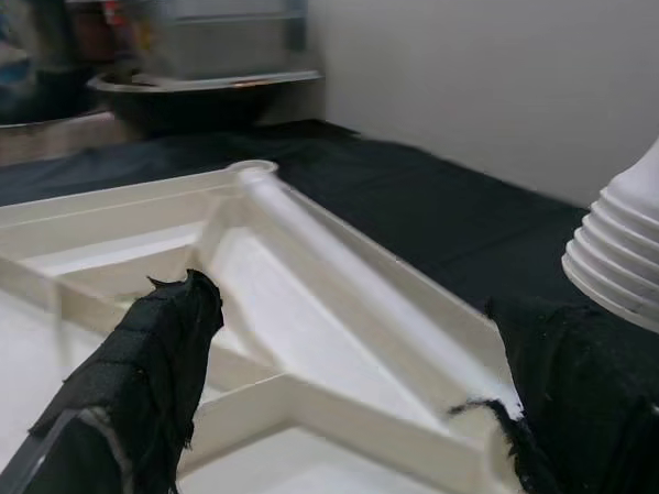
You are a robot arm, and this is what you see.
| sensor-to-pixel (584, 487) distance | 7.2 cm |
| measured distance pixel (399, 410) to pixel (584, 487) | 19.2 cm |
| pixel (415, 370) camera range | 26.4 cm |
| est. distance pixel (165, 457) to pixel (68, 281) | 31.2 cm |
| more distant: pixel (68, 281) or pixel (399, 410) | Pixel (68, 281) |
